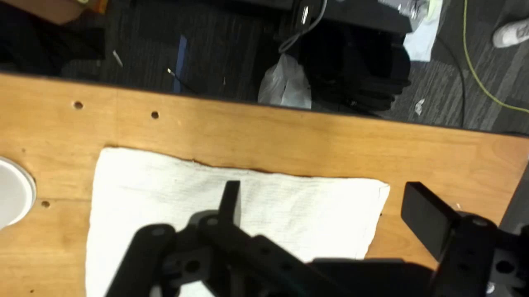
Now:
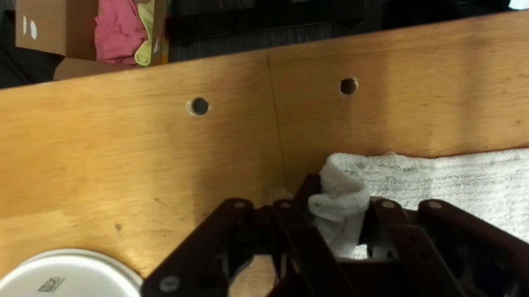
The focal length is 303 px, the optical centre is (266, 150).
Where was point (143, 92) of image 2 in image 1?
[50, 91]
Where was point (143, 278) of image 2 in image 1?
[32, 177]
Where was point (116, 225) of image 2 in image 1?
[23, 149]
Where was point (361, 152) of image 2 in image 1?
[156, 145]
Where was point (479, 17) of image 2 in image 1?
[219, 102]
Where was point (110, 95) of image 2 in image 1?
[31, 88]
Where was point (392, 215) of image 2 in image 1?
on the gripper
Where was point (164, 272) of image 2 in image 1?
on the gripper
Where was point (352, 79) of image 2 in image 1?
[157, 112]
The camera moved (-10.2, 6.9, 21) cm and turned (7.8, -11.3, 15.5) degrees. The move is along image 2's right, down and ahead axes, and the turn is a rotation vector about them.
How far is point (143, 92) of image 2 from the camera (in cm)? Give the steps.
Match in image 1: (50, 91)
Lens distortion: small
With the camera's turn undone = (50, 91) rotated by (-7.8, 11.3, -15.5) degrees = (129, 182)
Shift in y = 182 - 92 = 90 px
Pixels from centre = 182 - 150 = 32 px
Depth = (focal length × move down - pixels from centre × move ahead) / shift = (303 × 6.9 - 32 × 21) / 90 = (2090.7 - 672) / 90 = 1418.7 / 90 = 15.8 cm
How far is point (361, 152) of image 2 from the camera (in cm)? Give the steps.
Match in image 1: (156, 145)
Lens distortion: small
With the camera's turn undone = (156, 145) rotated by (-7.8, 11.3, -15.5) degrees = (226, 206)
Shift in x = 226 - 361 = -135 px
Pixels from centre = 226 - 266 = -40 px
Depth = (focal length × move right - pixels from centre × move ahead) / shift = (303 × (-10.2) - (-40) × 21) / (-135) = (-3090.6 - (-840)) / (-135) = -2250.6 / (-135) = 16.7 cm
